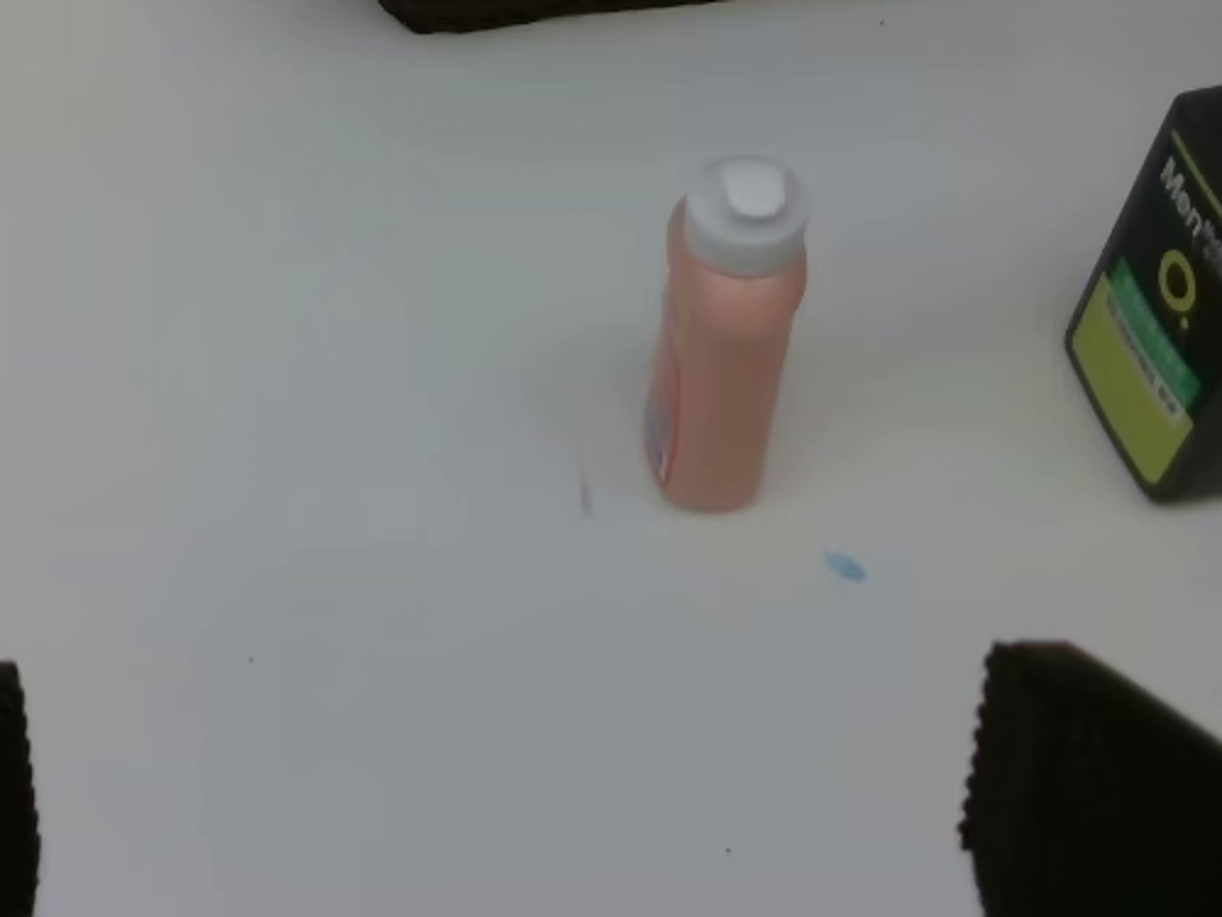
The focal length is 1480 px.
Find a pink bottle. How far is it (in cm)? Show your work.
Pixel: (739, 231)
Opposite edges: (664, 326), (788, 341)
Span in the image = √((788 − 664)² + (341 − 326)²) = 125 px
Physical span ≈ 3.1 cm
Depth = focal length × physical span ÷ span in the image = 1480 × 3.1 ÷ 125 = 36.7 cm
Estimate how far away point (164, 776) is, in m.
0.38
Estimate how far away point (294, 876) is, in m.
0.37
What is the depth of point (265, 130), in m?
0.52
